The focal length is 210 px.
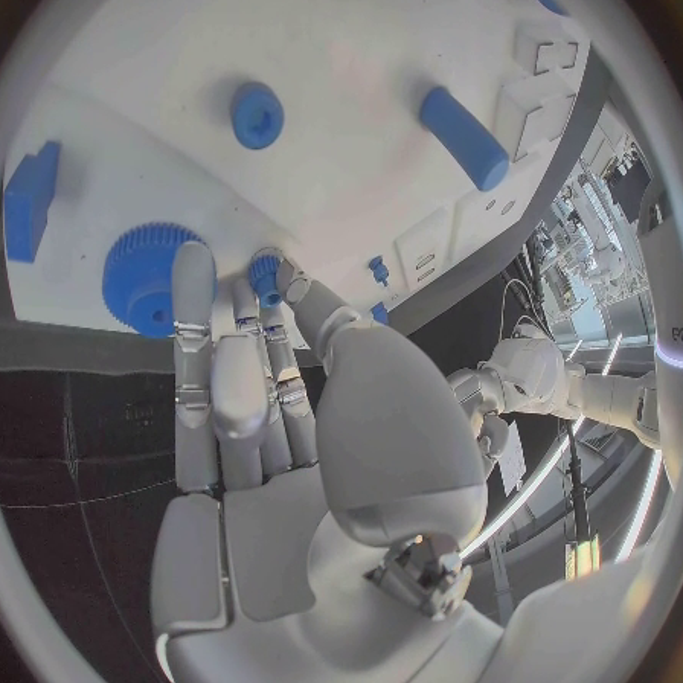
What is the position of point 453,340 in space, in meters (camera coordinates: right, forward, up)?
(0.419, 0.708, 0.003)

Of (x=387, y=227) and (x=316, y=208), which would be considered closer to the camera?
(x=316, y=208)

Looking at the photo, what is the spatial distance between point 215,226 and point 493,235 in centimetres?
36.2

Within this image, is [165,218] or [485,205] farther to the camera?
[485,205]

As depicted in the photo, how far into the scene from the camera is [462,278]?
0.420 m

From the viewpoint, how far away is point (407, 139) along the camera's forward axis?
0.289 feet

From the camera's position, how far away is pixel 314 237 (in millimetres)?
131

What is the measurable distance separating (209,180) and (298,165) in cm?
4.1

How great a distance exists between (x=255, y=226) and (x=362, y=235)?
0.271ft

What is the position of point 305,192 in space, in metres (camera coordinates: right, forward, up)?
(-0.019, 0.098, 0.064)

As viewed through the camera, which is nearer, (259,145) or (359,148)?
(259,145)

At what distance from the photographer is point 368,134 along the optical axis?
0.262 ft

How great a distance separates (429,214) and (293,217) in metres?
0.121

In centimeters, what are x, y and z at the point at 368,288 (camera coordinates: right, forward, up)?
(3.2, 24.0, 5.0)

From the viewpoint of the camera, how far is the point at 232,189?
7.7 centimetres

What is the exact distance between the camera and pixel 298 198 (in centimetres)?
10.0

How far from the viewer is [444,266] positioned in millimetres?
290

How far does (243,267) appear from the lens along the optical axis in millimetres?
121

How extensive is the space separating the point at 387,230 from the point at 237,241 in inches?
4.61

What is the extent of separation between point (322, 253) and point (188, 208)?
96 mm

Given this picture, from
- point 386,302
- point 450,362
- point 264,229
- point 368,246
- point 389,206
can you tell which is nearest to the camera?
point 264,229

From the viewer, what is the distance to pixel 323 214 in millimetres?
117

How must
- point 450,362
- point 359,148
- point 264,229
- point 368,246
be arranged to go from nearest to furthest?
point 359,148 < point 264,229 < point 368,246 < point 450,362
